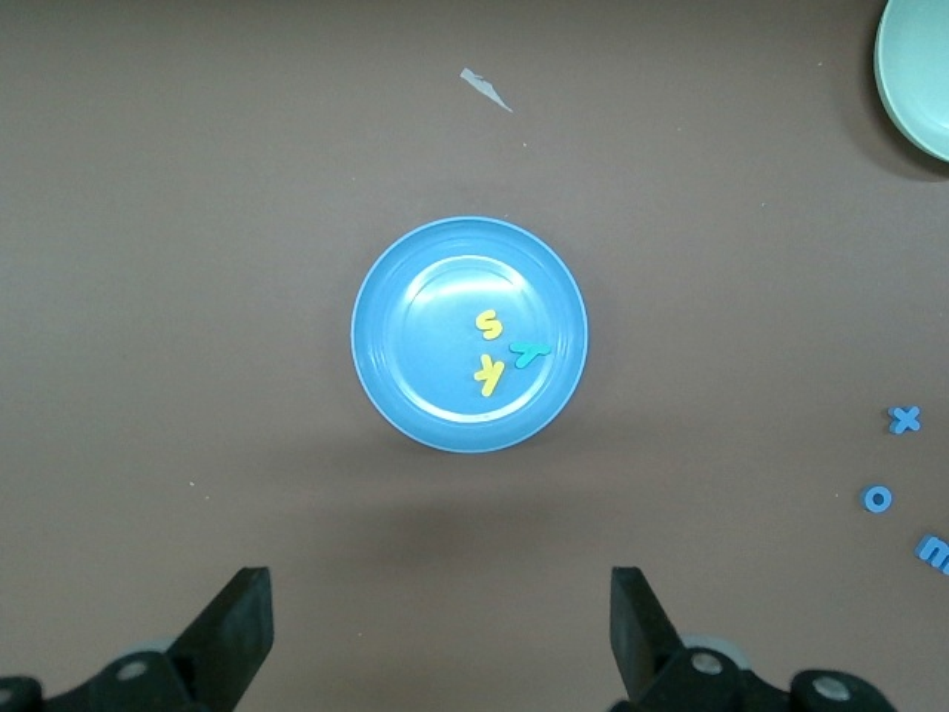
From the hand camera's perspective, the blue plate seen at [469, 315] is offset from the gripper centerline by 3 inches up.
